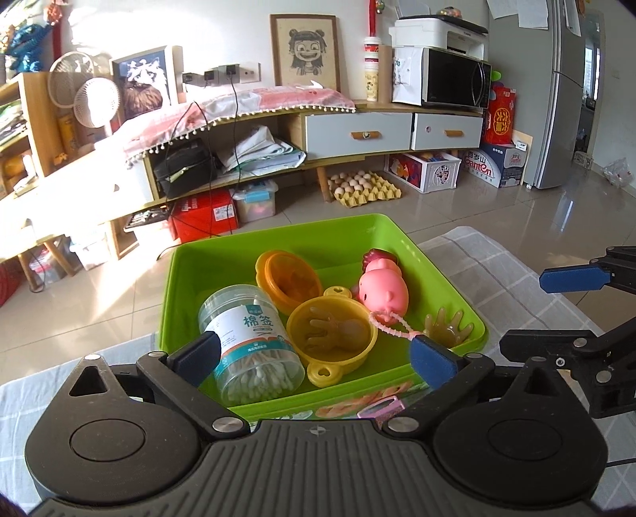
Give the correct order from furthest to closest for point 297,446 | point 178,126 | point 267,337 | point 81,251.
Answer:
1. point 81,251
2. point 178,126
3. point 267,337
4. point 297,446

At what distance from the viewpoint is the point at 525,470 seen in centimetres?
3.5

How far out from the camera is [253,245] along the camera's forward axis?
0.33 m

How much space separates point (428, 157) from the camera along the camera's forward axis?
129.4cm

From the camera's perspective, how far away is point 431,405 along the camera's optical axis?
66 millimetres

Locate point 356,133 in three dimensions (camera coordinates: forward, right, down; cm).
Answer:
(103.3, 14.9, -51.0)

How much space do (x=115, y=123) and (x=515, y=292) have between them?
129.0cm

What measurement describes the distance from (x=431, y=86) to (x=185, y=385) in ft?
4.26

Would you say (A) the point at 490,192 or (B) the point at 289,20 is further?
(A) the point at 490,192

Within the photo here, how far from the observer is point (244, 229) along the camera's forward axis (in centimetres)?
107.3

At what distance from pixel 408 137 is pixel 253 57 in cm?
73.2

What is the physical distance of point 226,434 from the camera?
0.06 meters

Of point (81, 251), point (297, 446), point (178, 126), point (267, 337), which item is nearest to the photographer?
point (297, 446)

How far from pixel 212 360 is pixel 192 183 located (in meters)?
0.87

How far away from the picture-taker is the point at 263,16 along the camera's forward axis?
2.828 ft

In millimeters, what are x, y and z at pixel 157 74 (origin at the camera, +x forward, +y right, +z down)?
(835, -612, -743)

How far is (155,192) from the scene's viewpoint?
2.835 ft

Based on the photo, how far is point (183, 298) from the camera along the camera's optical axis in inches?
10.85

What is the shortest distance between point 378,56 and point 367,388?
1373 millimetres

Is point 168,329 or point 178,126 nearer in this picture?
point 168,329

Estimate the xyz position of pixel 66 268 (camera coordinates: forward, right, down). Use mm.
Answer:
(862, -986, -3)

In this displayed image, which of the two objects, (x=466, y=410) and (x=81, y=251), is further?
(x=81, y=251)

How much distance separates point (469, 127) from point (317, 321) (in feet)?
4.66
